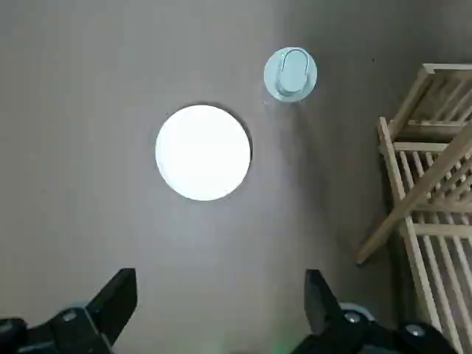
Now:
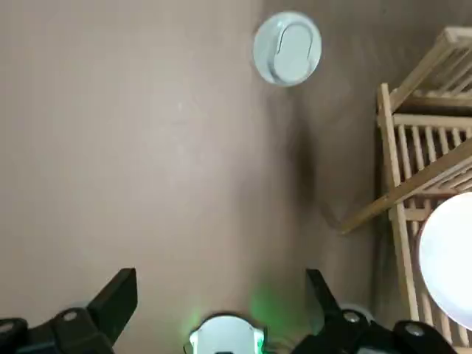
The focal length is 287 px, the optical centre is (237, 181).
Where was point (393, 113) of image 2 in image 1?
[393, 141]
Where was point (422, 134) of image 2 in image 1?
[422, 159]
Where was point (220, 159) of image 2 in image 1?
[238, 190]
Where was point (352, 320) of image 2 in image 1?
on the gripper
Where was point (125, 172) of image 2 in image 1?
[151, 203]
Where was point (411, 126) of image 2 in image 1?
[411, 152]
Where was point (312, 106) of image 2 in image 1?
[319, 139]
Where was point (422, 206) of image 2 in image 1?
[431, 221]
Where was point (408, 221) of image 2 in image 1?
[418, 236]
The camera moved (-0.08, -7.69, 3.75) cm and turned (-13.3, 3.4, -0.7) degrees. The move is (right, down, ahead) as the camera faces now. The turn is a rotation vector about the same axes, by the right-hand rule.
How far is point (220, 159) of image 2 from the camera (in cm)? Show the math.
In image 1: (238, 190)
Lens distortion: small
With the camera's turn undone = (238, 190) rotated by (13.3, -3.4, 0.7) degrees = (221, 122)
Shift in y = 122 - 159 = -37 px
Pixels from centre = 122 - 181 = -59 px
Depth = (focal length * move down - pixels from centre * move ahead) / shift = (287 * (-7.69) - (-59) * 3.75) / (-37) = (-2207.03 - (-221.25)) / (-37) = -1985.78 / (-37) = 53.7 cm
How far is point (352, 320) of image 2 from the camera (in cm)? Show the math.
In image 1: it moves with the camera, so can't triangulate
Estimated depth: about 9.4 cm
